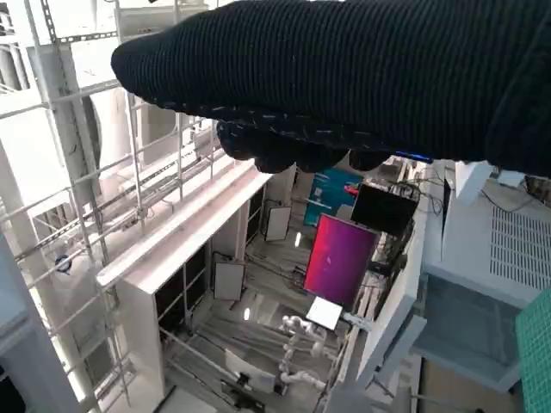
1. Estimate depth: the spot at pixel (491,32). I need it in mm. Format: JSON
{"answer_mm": 52}
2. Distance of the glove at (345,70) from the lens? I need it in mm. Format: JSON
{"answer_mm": 62}
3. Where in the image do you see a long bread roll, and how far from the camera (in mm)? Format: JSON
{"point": null, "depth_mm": null}
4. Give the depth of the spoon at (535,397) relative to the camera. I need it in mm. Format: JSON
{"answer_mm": null}
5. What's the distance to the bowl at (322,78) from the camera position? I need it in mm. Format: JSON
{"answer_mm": null}
